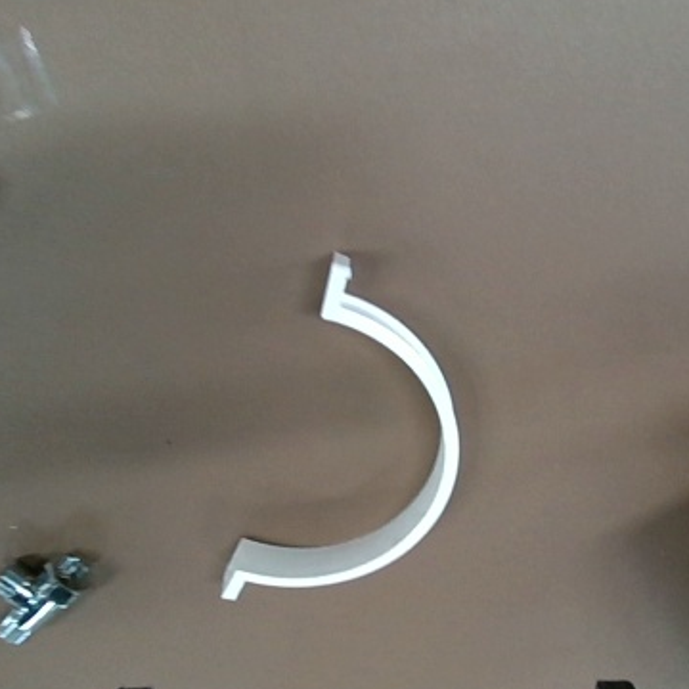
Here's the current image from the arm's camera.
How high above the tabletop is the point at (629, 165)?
Approx. 0.000 m
